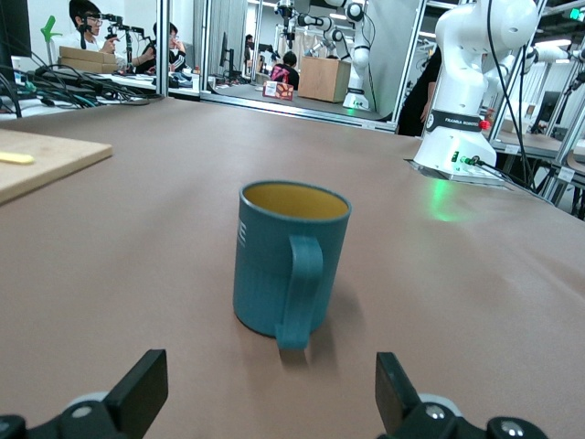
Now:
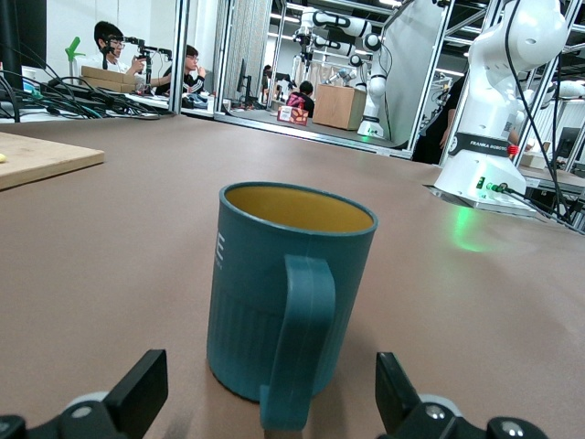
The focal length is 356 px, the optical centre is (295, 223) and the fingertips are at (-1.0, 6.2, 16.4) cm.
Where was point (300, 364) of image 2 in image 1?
[302, 304]
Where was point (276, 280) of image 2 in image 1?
[284, 252]
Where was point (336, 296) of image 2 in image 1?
[324, 263]
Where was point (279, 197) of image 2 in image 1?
[280, 191]
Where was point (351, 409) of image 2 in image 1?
[338, 340]
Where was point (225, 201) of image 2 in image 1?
[244, 199]
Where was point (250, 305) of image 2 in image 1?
[267, 270]
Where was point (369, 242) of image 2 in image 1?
[346, 224]
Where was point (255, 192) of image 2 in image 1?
[263, 189]
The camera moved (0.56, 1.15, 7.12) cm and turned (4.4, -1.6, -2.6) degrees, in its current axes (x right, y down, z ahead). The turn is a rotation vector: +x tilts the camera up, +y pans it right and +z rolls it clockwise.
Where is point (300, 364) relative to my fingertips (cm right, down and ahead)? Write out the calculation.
In image 1: (302, 304)
Lens distortion: small
With the camera's turn undone = (302, 304) rotated by (-4.4, 1.6, 2.6) degrees = (308, 334)
Parallax in y = 334 - 364 = -30 px
Pixels from centre = 334 - 223 = 111 px
Depth = (focal length × move down - pixels from centre × move ahead) / parallax = (356 × 1.15 - 111 × 7.12) / (-30) = (409.4 - 790.32) / (-30) = -380.92 / (-30) = 12.7 cm
Right of the camera = (x - centre x) × depth / focal length = (300 - 295) × 12.7 / 356 = 0.2 cm
Down from the camera = (y - centre y) × depth / focal length = (364 - 223) × 12.7 / 356 = 5.0 cm
From the fingertips = (right, down, depth) - fingertips = (0.2, 5.0, 12.7) - (-1.0, 6.2, 16.4) = (1.2, -1.2, -3.7) cm
Between the fingers? maybe
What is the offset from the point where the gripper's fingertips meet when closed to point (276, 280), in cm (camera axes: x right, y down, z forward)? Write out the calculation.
In image 1: (284, 252)
Lens distortion: small
With the camera's turn undone = (284, 252) rotated by (-4.4, 1.6, 2.6) degrees = (292, 279)
Parallax in x = 292 - 276 = 16 px
Pixels from centre = 292 - 295 = -3 px
Depth = (focal length × move right - pixels from centre × move ahead) / parallax = (356 × 0.56 - (-3) × 7.12) / 16 = (199.36 - (-21.36)) / 16 = 220.72 / 16 = 13.8 cm
Right of the camera = (x - centre x) × depth / focal length = (276 - 295) × 13.8 / 356 = -0.7 cm
Down from the camera = (y - centre y) × depth / focal length = (280 - 223) × 13.8 / 356 = 2.2 cm
From the fingertips = (right, down, depth) - fingertips = (-0.7, 2.2, 13.8) - (-1.0, 6.2, 16.4) = (0.3, -4.0, -2.6) cm
Between the fingers? no
